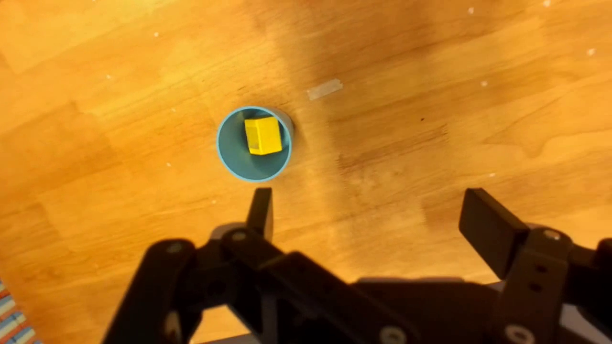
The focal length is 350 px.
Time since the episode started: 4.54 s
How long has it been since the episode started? 4.54 seconds
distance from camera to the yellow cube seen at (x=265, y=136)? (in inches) About 16.6 inches.
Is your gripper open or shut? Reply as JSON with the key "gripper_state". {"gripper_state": "open"}
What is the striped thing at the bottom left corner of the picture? It looks like a piece of striped fabric in red, white and blue, only partly in view.
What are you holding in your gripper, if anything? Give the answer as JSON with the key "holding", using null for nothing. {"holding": null}
